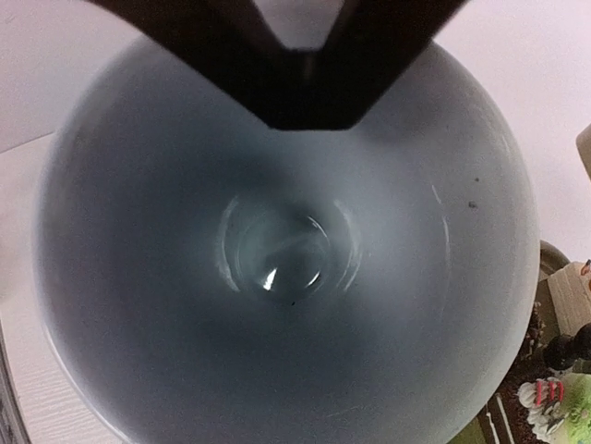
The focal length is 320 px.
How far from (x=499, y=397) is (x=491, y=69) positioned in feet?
1.676

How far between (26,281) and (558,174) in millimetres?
711

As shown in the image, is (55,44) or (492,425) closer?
(492,425)

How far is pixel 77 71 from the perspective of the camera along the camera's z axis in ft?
0.909

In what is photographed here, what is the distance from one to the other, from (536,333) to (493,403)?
47 millimetres

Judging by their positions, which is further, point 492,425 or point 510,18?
point 510,18

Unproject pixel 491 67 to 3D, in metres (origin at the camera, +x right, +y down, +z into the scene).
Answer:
(0.341, -0.260, 0.416)

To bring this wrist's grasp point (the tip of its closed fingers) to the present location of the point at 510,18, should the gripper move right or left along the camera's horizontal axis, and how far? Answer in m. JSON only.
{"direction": "right", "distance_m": 0.353}

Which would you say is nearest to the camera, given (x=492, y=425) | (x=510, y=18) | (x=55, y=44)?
(x=492, y=425)

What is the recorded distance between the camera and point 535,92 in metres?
0.366

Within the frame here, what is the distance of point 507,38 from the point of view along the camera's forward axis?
368 millimetres

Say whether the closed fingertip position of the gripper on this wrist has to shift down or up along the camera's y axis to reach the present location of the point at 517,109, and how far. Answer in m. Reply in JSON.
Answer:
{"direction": "up", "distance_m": 0.237}

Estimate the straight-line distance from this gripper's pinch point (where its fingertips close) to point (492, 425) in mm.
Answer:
129

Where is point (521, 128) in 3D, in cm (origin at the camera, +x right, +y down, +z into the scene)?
(38.2, -15.5, 41.1)

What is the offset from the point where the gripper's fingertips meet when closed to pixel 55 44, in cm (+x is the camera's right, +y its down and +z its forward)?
(-24.5, -23.9, 14.1)

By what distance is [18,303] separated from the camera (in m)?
0.218

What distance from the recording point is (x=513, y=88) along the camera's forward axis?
39.6 cm

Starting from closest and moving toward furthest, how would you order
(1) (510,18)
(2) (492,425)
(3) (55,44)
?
(2) (492,425), (3) (55,44), (1) (510,18)

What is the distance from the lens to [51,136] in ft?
1.037

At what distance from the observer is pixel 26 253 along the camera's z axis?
0.796 feet

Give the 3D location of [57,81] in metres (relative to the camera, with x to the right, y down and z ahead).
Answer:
(-0.264, -0.160, 0.271)

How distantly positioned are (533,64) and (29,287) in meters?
0.710

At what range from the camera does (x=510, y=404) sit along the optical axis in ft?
0.375

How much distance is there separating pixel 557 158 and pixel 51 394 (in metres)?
0.697

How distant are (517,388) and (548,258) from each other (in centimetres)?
15.2

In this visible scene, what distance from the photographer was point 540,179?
16.02 inches
